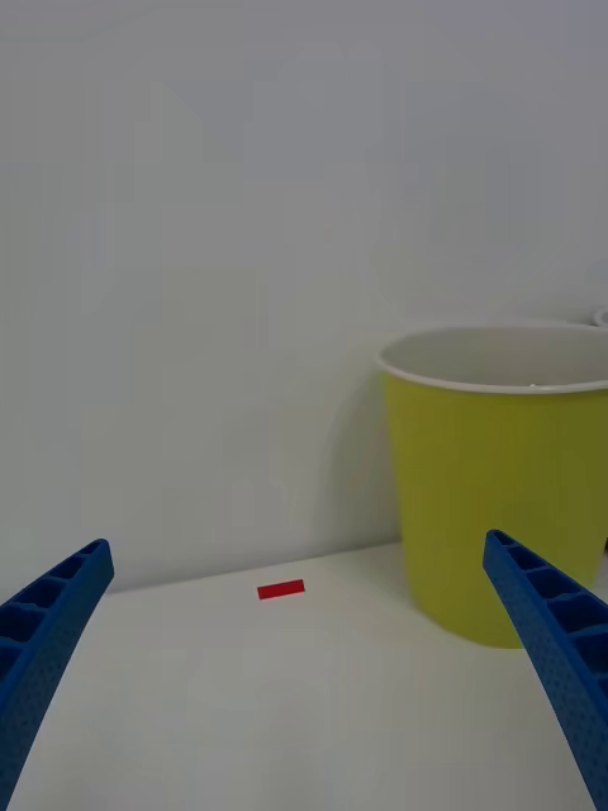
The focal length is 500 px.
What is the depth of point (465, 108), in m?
0.427
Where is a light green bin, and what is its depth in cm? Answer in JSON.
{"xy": [508, 507], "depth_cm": 34.6}
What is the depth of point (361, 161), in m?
0.424
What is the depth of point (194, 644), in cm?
43.9
